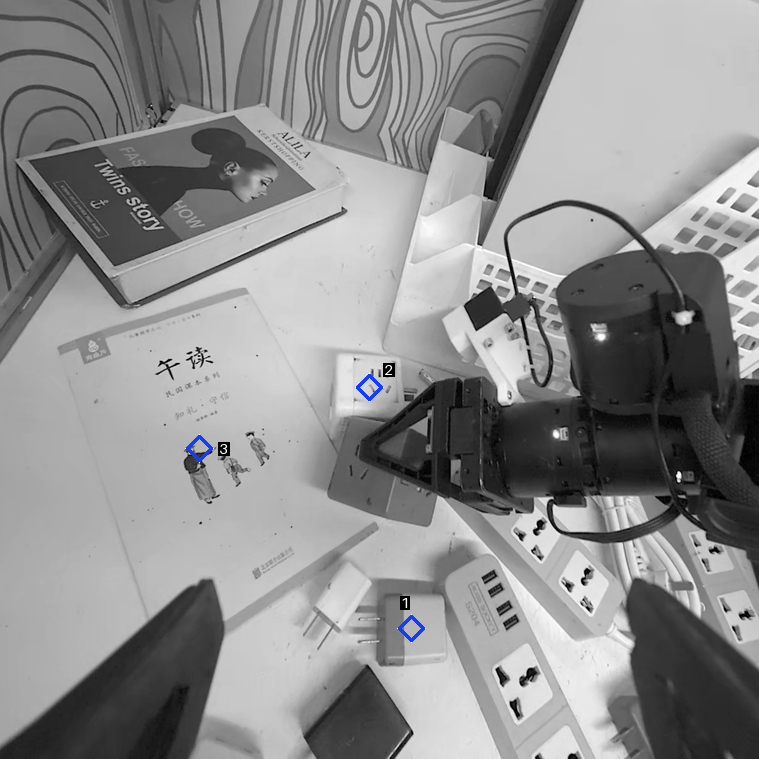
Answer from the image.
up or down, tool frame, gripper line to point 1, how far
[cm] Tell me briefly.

Move 20.2 cm down.

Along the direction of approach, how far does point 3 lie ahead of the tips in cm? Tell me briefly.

22.2 cm in the pointing direction.

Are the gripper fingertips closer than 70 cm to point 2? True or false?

True

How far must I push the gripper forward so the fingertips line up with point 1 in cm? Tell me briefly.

About 13.0 cm along the axis.

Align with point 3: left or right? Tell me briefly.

Left, no doubt.

